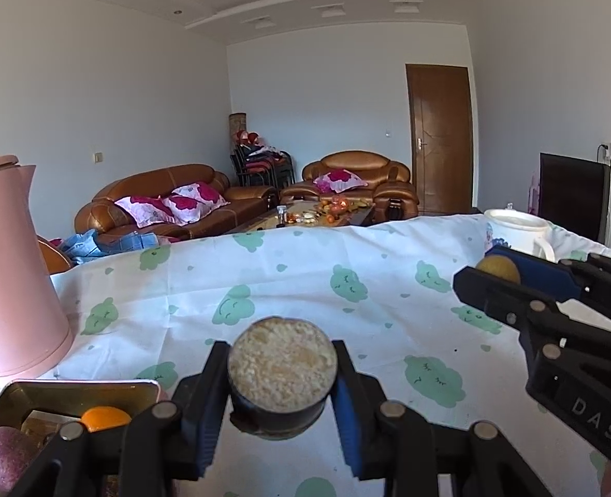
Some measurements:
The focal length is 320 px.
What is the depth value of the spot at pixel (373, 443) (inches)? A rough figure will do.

3 in

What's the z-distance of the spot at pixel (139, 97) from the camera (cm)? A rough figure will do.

272 cm

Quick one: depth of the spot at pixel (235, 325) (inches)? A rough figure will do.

13 in

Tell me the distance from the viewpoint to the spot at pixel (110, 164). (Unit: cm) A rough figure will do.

248 cm

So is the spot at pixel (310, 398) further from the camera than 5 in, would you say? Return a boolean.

false

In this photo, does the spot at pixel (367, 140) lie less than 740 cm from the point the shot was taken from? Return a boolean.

true

